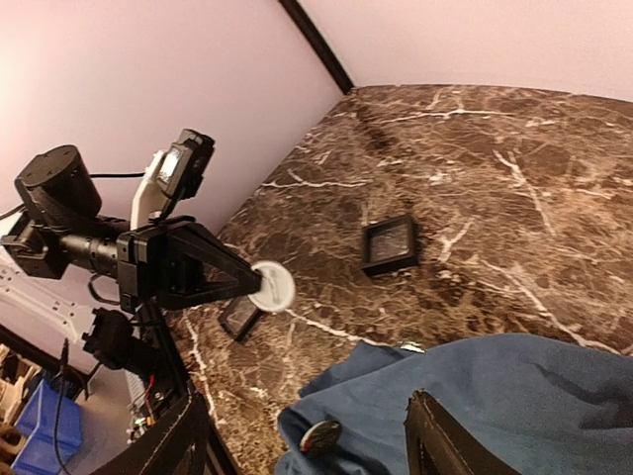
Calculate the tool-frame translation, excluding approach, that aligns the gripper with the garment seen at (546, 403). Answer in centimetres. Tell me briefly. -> It's 15.0 centimetres right and 7.5 centimetres down.
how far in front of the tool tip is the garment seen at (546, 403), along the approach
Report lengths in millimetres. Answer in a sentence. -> The garment seen at (546, 403) lies ahead of the gripper tips, along the gripper axis, by 38 millimetres.
